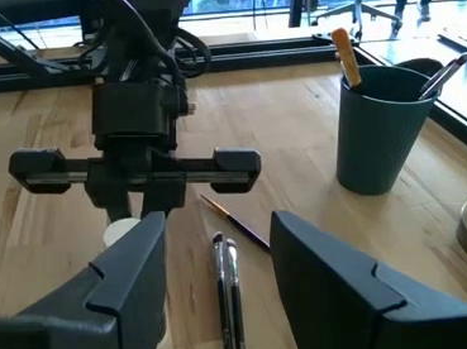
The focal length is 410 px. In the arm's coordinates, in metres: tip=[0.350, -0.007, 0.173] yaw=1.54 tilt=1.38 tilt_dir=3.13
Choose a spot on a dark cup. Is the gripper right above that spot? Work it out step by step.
Dark cup: pixel (381, 129)
Spot straight below the gripper: below the image
Gap right in the image ≈ 0.149 m
Gap up in the image ≈ 0.228 m
Image right, in the arm's axes = (cos(yaw), sin(yaw)) = (cos(1.54), sin(1.54)) = (0.031, 1.000)
Image up, in the arm's axes = (-sin(yaw), cos(yaw)) = (-1.000, 0.031)
Move = gap right × image right + gap up × image up = 0.149 × (0.031, 1.000) + 0.228 × (-1.000, 0.031) = (-0.223, 0.156) m
New position = tip + move = (0.350, -0.007) + (-0.223, 0.156) = (0.127, 0.149) m
Length of the move = √((-0.223)² + 0.156²) = 0.272 m
Lined up (within 0.02 m)? 0.272 ≥ 0.02, so no
